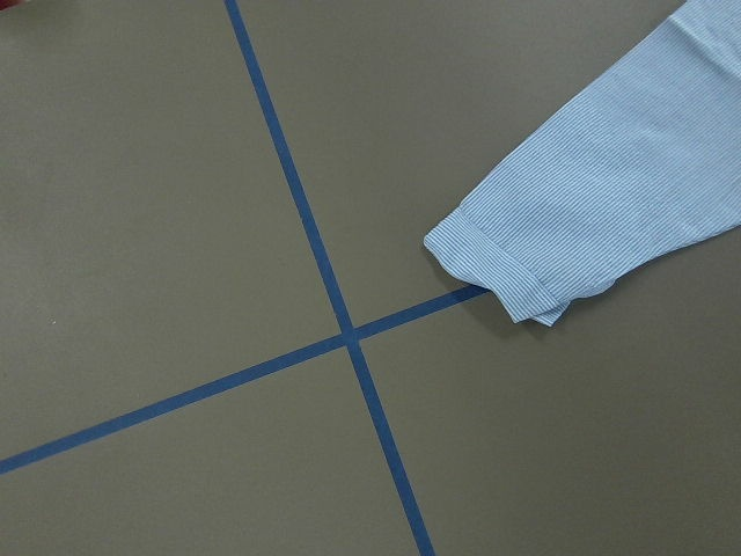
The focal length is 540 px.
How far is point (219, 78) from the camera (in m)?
0.467
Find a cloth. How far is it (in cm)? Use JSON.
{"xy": [626, 178], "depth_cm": 42.2}
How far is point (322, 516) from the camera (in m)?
0.388
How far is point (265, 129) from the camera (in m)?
0.455
